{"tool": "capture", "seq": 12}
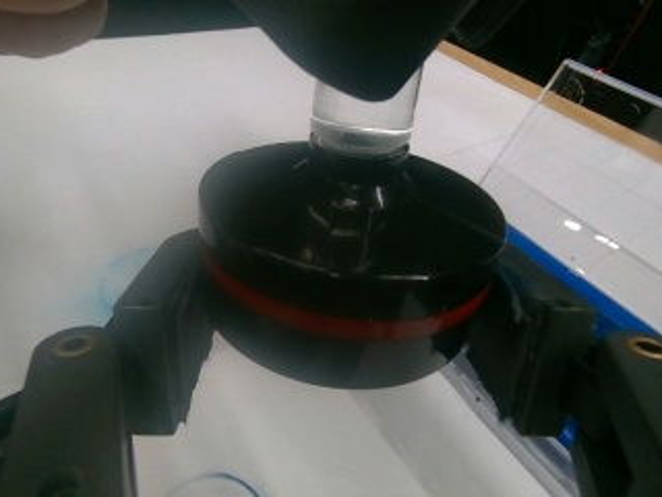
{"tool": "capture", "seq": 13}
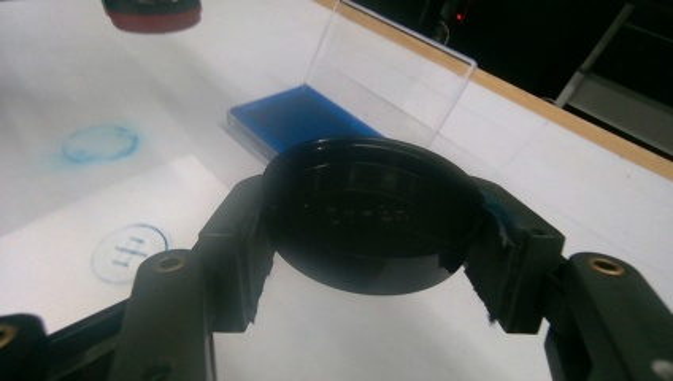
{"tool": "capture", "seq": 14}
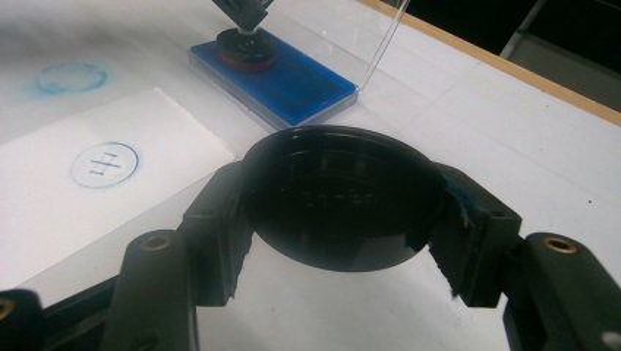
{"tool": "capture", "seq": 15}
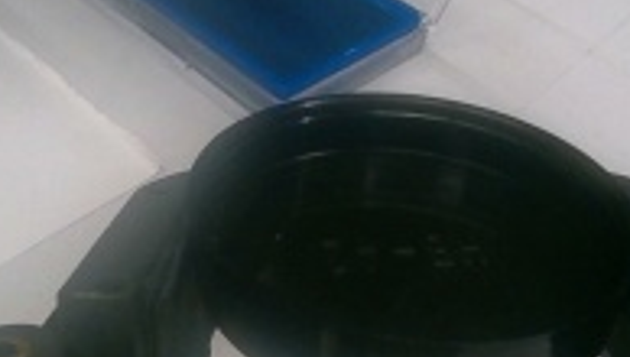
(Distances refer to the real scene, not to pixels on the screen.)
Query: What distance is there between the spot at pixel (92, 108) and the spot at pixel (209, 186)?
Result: 16.9 centimeters
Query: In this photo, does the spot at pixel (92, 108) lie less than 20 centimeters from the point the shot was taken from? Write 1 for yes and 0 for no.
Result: 0
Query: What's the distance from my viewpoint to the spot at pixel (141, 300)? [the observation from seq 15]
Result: 7.1 centimeters
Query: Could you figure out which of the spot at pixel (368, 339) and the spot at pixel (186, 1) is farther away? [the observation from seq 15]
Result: the spot at pixel (186, 1)
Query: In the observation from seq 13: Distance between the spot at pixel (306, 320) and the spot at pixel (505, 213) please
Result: 13.9 centimeters
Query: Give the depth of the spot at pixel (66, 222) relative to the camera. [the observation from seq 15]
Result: 21.6 centimeters
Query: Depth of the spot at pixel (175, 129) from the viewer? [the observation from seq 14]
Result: 23.8 centimeters
